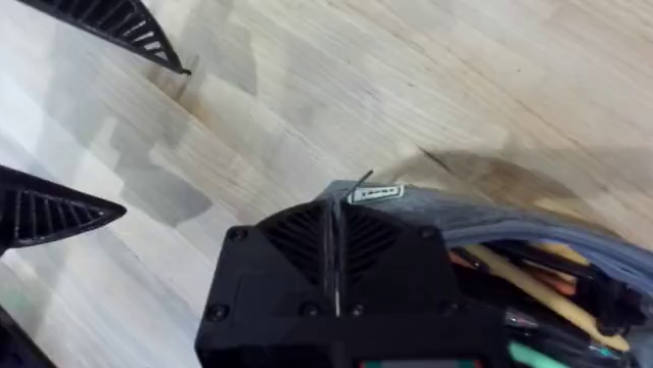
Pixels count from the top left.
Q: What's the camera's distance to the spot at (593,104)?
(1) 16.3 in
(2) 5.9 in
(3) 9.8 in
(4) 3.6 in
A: 3
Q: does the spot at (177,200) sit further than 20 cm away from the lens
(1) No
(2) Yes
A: 2
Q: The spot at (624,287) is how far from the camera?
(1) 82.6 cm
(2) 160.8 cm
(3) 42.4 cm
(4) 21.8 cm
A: 4
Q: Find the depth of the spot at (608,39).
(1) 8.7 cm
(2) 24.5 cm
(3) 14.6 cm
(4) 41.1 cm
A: 2
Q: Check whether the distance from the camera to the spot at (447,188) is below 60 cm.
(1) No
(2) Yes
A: 2
